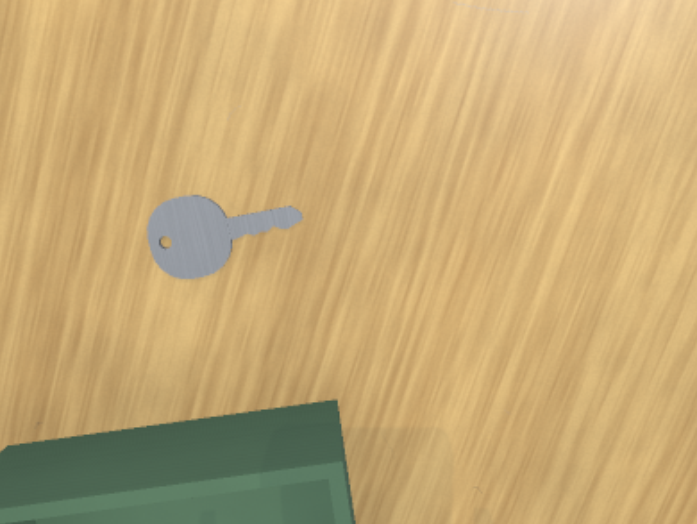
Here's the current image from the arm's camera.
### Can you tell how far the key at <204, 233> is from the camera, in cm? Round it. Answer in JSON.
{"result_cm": 21}

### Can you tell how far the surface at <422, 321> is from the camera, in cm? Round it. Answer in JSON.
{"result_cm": 22}

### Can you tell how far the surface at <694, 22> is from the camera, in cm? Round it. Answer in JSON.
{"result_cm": 21}

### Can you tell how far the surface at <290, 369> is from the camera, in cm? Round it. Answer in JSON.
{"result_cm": 22}

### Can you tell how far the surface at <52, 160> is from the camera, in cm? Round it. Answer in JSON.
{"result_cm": 20}

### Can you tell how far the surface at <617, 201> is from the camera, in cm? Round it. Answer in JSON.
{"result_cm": 21}

